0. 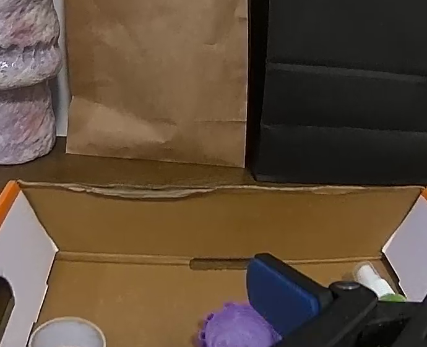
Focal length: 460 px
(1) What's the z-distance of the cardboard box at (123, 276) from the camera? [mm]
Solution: about 344 mm
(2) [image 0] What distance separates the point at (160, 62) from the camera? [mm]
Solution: about 492 mm
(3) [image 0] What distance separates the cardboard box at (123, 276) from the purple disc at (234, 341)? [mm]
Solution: about 112 mm
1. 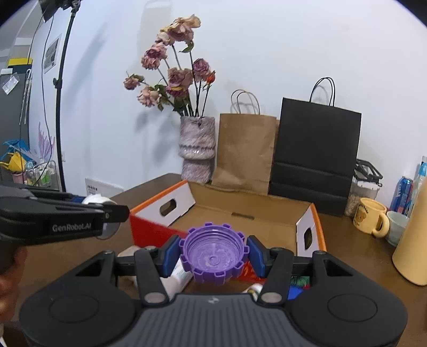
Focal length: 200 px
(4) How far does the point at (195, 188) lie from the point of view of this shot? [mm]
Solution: about 533 mm
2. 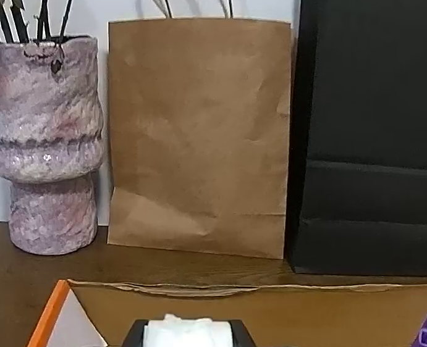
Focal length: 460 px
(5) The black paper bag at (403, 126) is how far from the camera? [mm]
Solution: about 463 mm
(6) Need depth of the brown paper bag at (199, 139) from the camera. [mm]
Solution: about 515 mm
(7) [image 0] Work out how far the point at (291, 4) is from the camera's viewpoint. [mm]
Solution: about 435 mm
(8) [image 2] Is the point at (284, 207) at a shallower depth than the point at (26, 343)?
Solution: no
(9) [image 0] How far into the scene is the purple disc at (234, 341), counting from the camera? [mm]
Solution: about 272 mm
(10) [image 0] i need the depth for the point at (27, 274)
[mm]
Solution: about 291 mm
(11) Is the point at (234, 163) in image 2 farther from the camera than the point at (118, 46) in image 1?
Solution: no
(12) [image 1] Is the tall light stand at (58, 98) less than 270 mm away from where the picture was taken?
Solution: no
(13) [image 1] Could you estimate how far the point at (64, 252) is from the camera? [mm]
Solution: about 299 mm
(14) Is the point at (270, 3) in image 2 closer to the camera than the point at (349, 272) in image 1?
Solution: no
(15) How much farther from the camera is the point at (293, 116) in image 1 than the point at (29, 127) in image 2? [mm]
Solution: 82 mm
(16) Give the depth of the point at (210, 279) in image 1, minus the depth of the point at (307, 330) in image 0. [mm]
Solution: 40 mm
